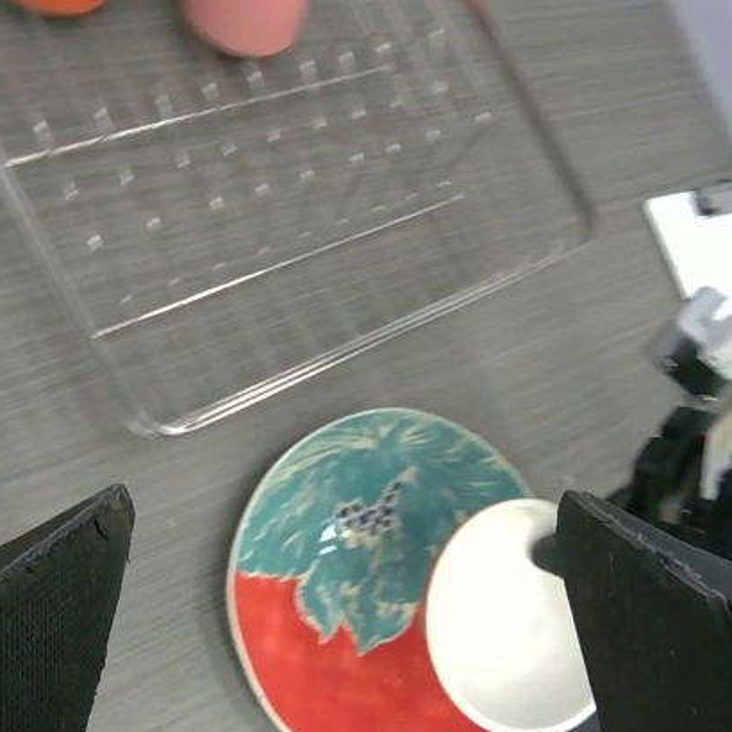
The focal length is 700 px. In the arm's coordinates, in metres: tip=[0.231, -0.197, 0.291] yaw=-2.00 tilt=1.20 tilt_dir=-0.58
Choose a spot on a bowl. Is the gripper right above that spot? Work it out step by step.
Bowl: pixel (506, 659)
Spot straight below the gripper: (171, 583)
Gap right in the picture: about 0.166 m
Gap up in the picture: about -0.041 m
Picture right, in the arm's axes = (cos(yaw), sin(yaw)) = (cos(-2.00), sin(-2.00)) = (-0.416, -0.909)
Picture up, in the arm's axes = (-sin(yaw), cos(yaw)) = (0.909, -0.416)
Move = gap right * picture right + gap up * picture up = 0.166 * (-0.416, -0.909) + (-0.041) * (0.909, -0.416) = (-0.106, -0.134) m
Goal = tip + move = (0.231, -0.197) + (-0.106, -0.134) = (0.125, -0.331) m
Distance to move = sqrt((-0.106)^2 + (-0.134)^2) = 0.171 m
Lined up (within 0.02 m)? 0.171 >= 0.02, so no
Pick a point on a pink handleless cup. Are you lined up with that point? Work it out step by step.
Pink handleless cup: pixel (241, 20)
Spot straight below the gripper: (171, 583)
Gap right in the picture: about 0.006 m
Gap up in the picture: about 0.338 m
Picture right, in the arm's axes = (cos(yaw), sin(yaw)) = (cos(-2.00), sin(-2.00)) = (-0.416, -0.909)
Picture up, in the arm's axes = (-sin(yaw), cos(yaw)) = (0.909, -0.416)
Move = gap right * picture right + gap up * picture up = 0.006 * (-0.416, -0.909) + 0.338 * (0.909, -0.416) = (0.305, -0.146) m
Goal = tip + move = (0.231, -0.197) + (0.305, -0.146) = (0.536, -0.343) m
Distance to move = sqrt(0.305^2 + (-0.146)^2) = 0.338 m
Lined up (within 0.02 m)? 0.338 >= 0.02, so no
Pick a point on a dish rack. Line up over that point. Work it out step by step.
Dish rack: pixel (236, 222)
Spot straight below the gripper: (171, 583)
Gap right in the picture: about 0.022 m
Gap up in the picture: about 0.229 m
Picture right, in the arm's axes = (cos(yaw), sin(yaw)) = (cos(-2.00), sin(-2.00)) = (-0.416, -0.909)
Picture up, in the arm's axes = (-sin(yaw), cos(yaw)) = (0.909, -0.416)
Move = gap right * picture right + gap up * picture up = 0.022 * (-0.416, -0.909) + 0.229 * (0.909, -0.416) = (0.199, -0.115) m
Goal = tip + move = (0.231, -0.197) + (0.199, -0.115) = (0.430, -0.312) m
Distance to move = sqrt(0.199^2 + (-0.115)^2) = 0.230 m
Lined up before the move (within 0.02 m)? 0.230 >= 0.02, so no
